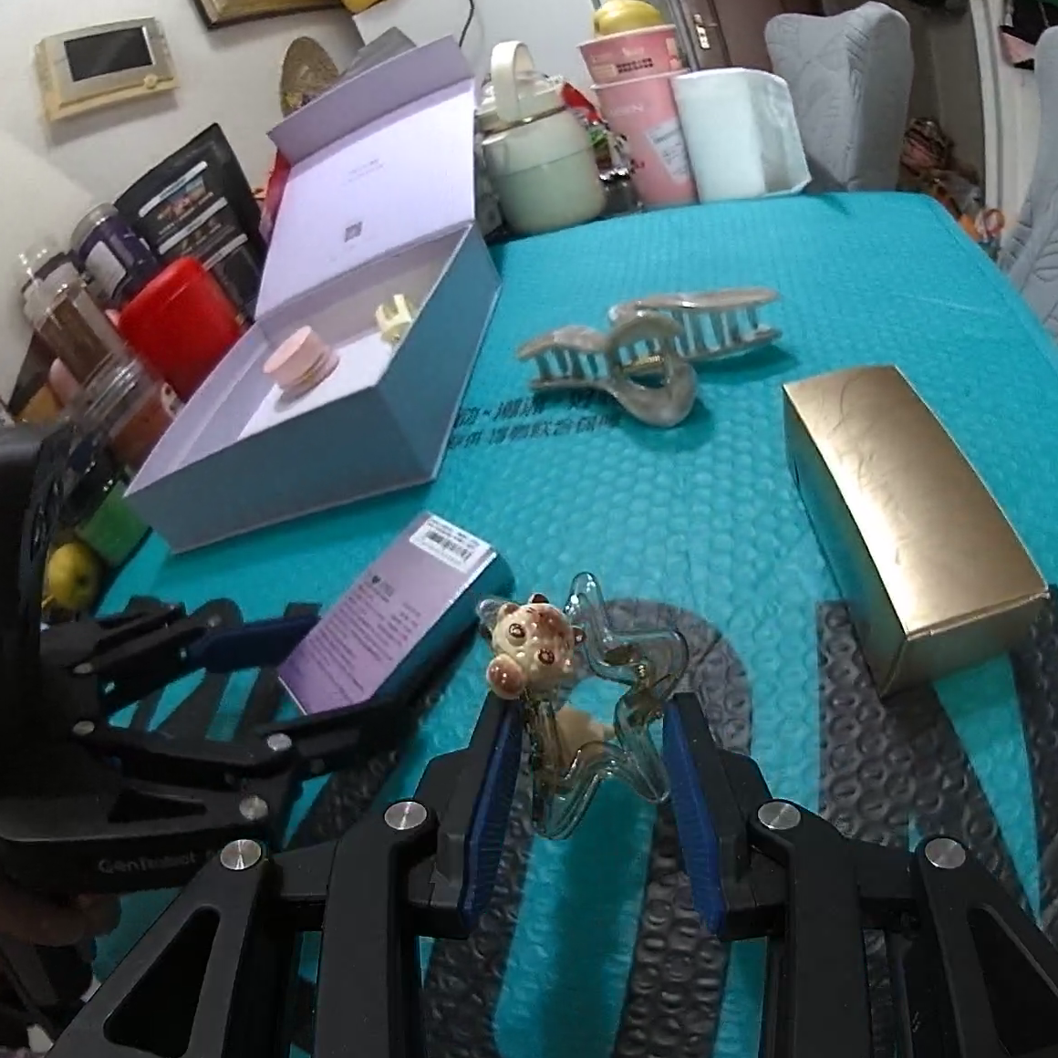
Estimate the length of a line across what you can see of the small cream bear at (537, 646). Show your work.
Physical span ≈ 1.7 cm
Endpoints: (490, 644), (574, 649)
Span in the image = √((574 - 490)² + (649 - 644)²) = 84 px
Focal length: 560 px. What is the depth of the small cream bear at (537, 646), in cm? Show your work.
Distance from the camera = focal length × physical span / span in the image = 560 × 1.7 / 84 = 11.3 cm
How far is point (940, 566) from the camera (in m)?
0.119
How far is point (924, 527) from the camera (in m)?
0.127
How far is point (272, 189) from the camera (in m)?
0.408
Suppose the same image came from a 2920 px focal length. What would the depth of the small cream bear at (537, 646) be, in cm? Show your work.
Distance from the camera = focal length × physical span / span in the image = 2920 × 1.7 / 84 = 59.1 cm
